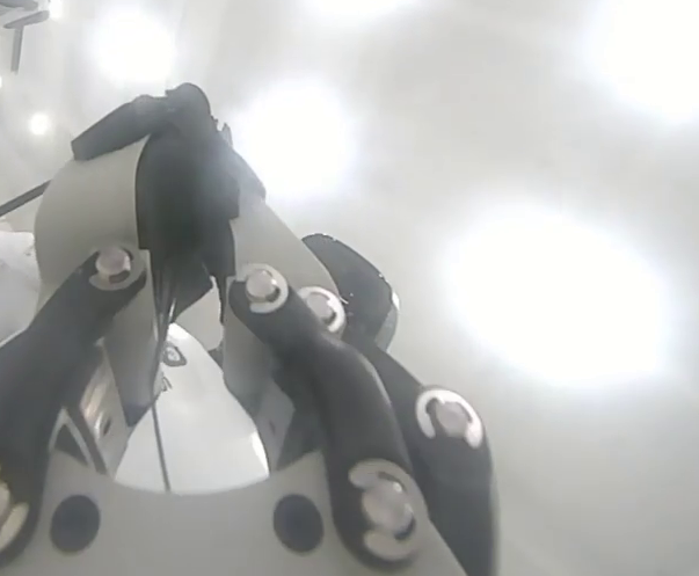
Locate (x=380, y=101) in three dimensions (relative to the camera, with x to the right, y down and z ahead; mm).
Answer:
(165, -994, 2745)

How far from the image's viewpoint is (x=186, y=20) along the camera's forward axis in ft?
10.696

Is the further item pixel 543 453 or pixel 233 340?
pixel 543 453

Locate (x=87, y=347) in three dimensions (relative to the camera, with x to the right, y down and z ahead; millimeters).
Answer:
(-44, 11, 84)

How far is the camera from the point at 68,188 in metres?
0.108

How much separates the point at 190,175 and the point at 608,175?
2.473m

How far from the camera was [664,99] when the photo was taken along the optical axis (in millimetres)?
2056

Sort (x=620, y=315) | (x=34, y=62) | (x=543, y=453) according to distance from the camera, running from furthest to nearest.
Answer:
(x=34, y=62) → (x=543, y=453) → (x=620, y=315)

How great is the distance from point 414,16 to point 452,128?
58.1cm

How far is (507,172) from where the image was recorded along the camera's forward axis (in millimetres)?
2521

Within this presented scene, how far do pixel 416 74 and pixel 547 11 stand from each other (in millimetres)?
617

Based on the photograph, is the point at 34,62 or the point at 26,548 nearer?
the point at 26,548

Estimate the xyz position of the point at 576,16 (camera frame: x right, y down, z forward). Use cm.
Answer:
(86.3, -107.4, 214.2)

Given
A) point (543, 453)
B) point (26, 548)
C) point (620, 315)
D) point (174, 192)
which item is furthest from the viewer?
point (543, 453)

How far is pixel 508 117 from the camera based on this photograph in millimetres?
2437

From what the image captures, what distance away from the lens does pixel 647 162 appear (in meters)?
2.275

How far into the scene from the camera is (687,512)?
2.606 m

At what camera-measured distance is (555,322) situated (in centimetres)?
236.5

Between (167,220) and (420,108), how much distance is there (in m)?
2.712

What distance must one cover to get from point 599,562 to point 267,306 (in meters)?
3.084

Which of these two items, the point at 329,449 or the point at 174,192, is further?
the point at 174,192

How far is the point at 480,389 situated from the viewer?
293.4 centimetres

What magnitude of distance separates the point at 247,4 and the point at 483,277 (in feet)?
6.899
